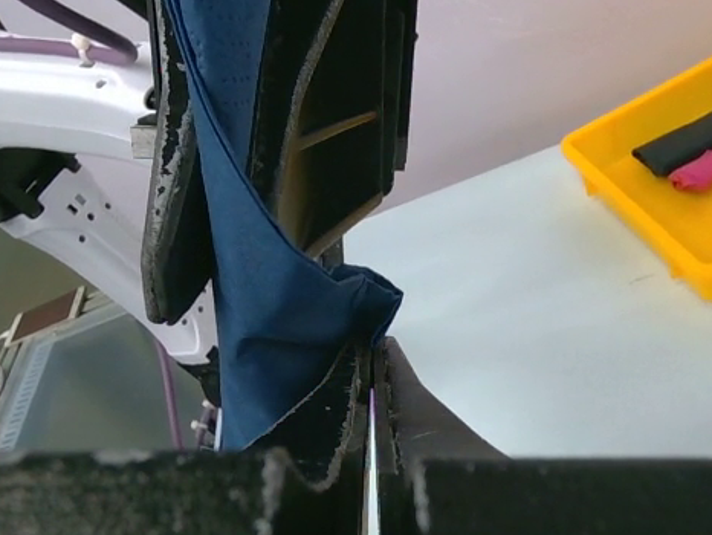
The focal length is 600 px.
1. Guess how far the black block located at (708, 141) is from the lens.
About 0.618 metres from the camera.
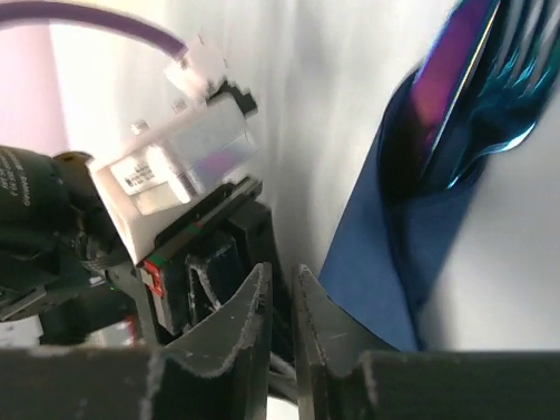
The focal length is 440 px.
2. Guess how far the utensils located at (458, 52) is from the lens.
About 0.137 metres from the camera.
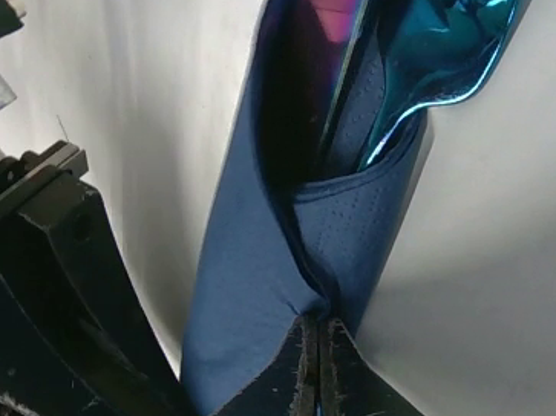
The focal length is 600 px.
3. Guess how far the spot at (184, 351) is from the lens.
About 0.201 metres from the camera.
